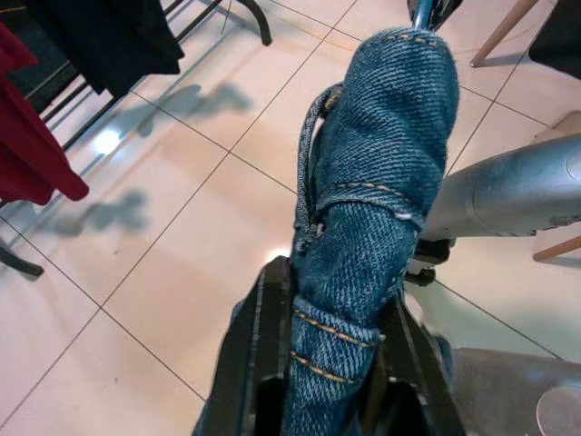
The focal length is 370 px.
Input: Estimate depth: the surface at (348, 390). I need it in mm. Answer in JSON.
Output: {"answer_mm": 67}
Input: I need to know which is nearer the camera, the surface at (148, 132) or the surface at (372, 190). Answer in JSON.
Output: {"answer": "surface at (372, 190)"}
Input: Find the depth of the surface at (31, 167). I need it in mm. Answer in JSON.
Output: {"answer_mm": 724}
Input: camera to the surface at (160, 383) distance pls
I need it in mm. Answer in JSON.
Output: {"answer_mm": 835}
